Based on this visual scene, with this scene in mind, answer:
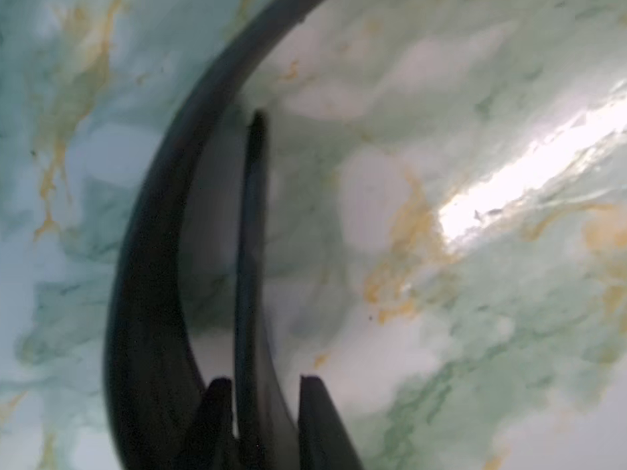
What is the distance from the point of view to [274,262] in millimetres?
106

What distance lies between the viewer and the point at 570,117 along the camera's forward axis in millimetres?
90

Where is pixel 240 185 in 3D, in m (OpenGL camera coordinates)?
(-0.016, 0.011, -0.097)

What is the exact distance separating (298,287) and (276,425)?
3.3cm

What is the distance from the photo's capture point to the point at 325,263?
0.106 metres

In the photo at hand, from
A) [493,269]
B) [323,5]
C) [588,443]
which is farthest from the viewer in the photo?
[588,443]

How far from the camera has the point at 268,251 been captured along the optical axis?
104 millimetres

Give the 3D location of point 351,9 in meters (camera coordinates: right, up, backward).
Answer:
(0.007, 0.040, -0.081)

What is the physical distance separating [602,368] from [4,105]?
0.477 ft

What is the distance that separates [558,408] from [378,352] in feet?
0.139

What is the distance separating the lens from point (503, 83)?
0.087 m

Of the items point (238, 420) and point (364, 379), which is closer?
point (238, 420)

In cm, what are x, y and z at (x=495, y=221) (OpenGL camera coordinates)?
(3.7, 0.4, -10.0)

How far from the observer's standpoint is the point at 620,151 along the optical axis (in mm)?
92

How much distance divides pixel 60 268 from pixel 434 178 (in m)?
0.092

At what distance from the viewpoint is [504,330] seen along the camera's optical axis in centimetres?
11.2

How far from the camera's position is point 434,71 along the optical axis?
0.283ft

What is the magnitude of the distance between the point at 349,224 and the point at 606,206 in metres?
0.050

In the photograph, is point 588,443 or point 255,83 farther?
point 588,443

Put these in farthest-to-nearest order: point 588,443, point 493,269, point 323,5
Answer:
point 588,443
point 493,269
point 323,5

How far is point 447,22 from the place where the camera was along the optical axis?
0.270ft

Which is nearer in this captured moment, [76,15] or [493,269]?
[76,15]

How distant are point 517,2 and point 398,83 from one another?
24 millimetres
